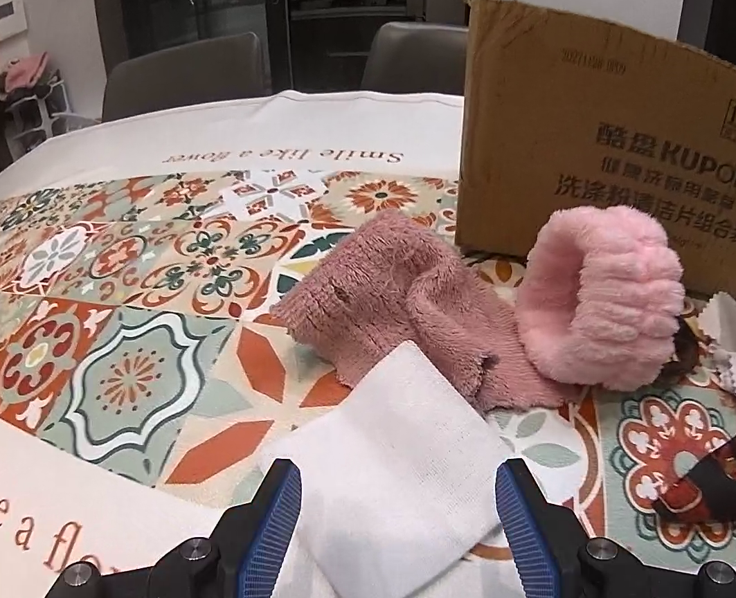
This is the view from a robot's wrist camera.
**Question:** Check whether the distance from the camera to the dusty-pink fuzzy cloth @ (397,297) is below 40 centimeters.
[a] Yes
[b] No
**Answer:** a

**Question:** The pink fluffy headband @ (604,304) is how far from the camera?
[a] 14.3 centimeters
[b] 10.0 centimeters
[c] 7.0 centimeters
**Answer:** a

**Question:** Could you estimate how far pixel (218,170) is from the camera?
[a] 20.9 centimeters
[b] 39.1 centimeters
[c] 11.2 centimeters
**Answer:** b

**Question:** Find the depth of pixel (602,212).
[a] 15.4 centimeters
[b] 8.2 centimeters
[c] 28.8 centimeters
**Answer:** a

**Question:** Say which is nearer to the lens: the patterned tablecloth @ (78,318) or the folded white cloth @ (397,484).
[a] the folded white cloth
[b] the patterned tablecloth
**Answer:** a

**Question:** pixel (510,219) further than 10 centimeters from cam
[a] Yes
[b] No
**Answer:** a

